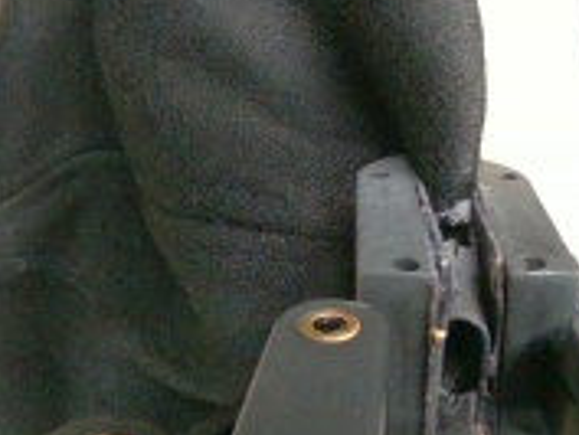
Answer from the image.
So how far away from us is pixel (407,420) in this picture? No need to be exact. 0.08 m
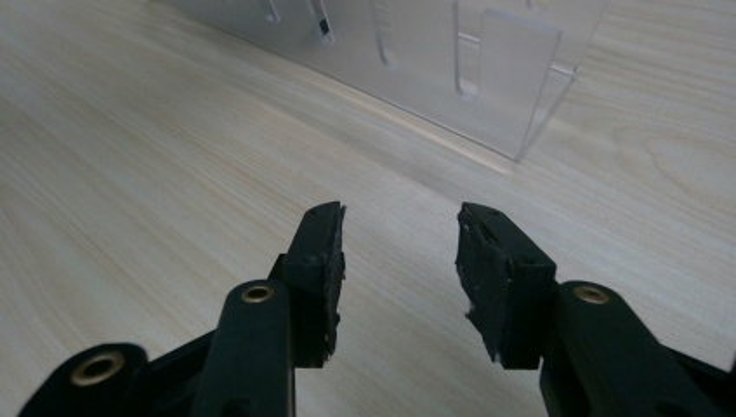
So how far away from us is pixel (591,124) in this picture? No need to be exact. 0.18 m
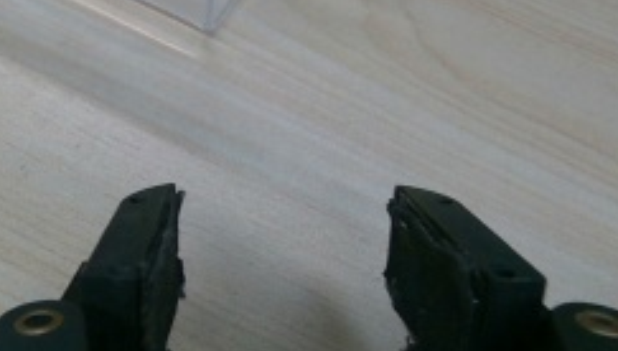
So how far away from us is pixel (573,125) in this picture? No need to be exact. 0.16 m
